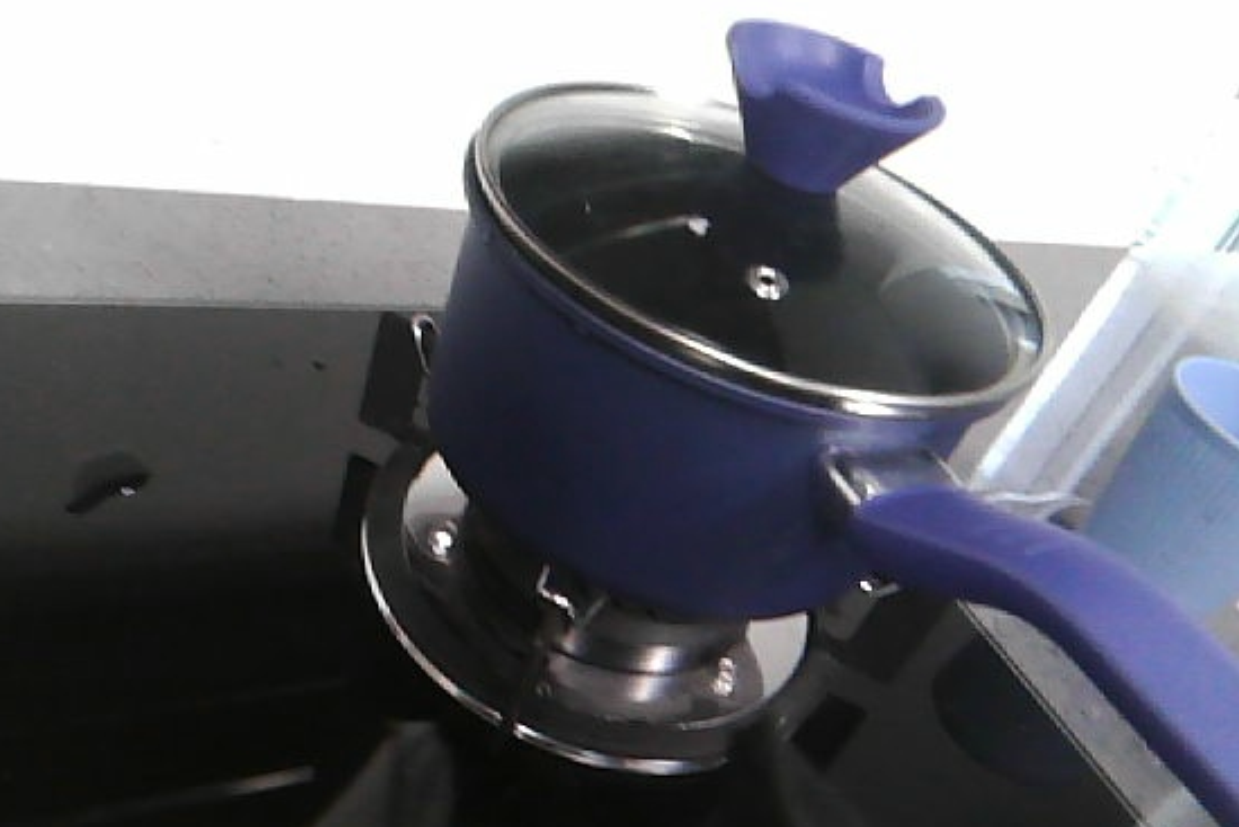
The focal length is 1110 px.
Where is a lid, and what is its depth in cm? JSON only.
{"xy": [805, 285], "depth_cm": 27.6}
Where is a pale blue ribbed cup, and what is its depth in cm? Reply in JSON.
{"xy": [1206, 501], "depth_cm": 42.3}
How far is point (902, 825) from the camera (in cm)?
36.1
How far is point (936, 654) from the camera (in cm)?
42.9
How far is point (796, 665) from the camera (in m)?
0.390
